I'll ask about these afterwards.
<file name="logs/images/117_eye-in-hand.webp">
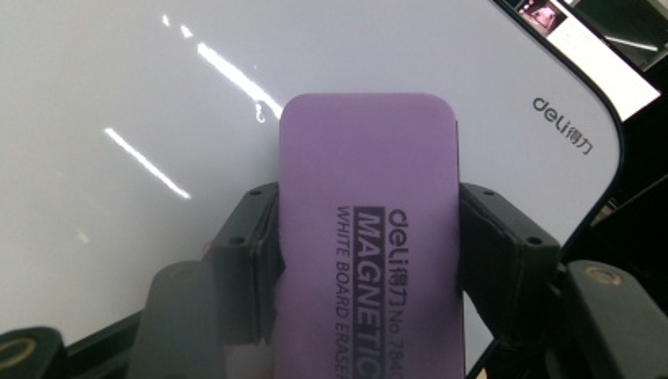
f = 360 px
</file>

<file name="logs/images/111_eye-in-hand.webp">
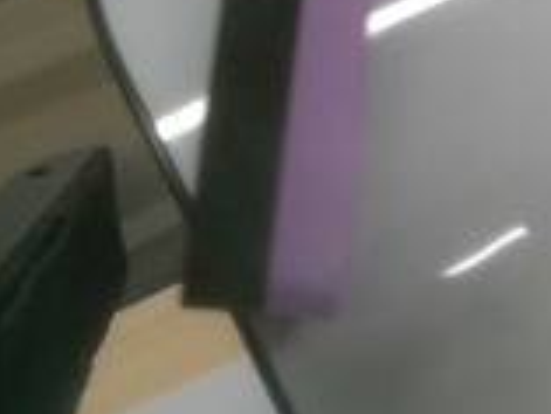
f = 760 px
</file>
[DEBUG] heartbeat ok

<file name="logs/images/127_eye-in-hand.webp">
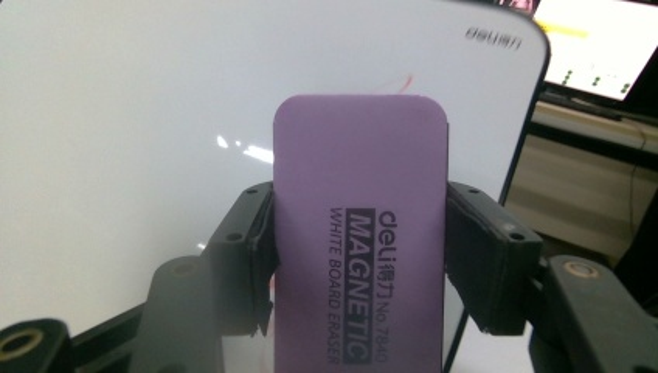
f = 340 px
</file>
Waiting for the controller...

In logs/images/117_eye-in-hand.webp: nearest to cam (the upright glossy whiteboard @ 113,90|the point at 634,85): The upright glossy whiteboard @ 113,90.
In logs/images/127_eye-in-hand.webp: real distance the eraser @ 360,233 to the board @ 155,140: 17 cm.
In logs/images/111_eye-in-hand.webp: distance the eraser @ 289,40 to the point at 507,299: 9 cm.
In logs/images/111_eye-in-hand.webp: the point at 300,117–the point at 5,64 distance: 132 cm.
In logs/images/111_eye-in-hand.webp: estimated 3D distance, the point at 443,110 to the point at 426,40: 2 cm.
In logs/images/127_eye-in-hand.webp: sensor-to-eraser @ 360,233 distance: 9 cm.
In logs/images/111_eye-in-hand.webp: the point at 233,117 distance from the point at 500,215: 8 cm.
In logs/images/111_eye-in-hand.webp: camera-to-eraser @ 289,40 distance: 14 cm.
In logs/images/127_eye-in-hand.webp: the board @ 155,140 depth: 21 cm.
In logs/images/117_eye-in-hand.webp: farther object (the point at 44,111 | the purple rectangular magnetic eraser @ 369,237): The point at 44,111.
